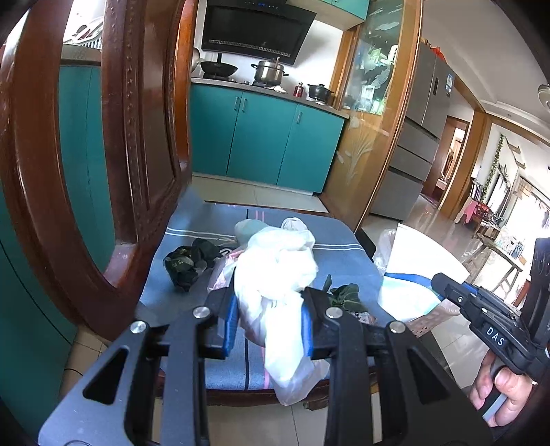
[request] In this picture, how far from the camera is point 303,253 (millimetres)? A rough figure will do. Just the number.
[reply] 116
[request] Depth of the black wrapper at 186,264 from the viewer (millimetres)? A rough figure will do. Just the number.
[reply] 253
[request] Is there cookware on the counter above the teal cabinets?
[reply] Yes, there is.
[request] is the crumpled white plastic bag at 278,274 closer than 140 millimeters to the camera
[reply] Yes.
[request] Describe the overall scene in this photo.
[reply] A black gripper hangs over a table with a blue covering, with crumpled white plastic between its jaws and more bags and dark crumpled items on the table. Behind the table is a kitchen with teal cabinets and cookware on the counter. A carved dark wooden chair back stands on the left, and a hand holding a second black device is at the right edge.
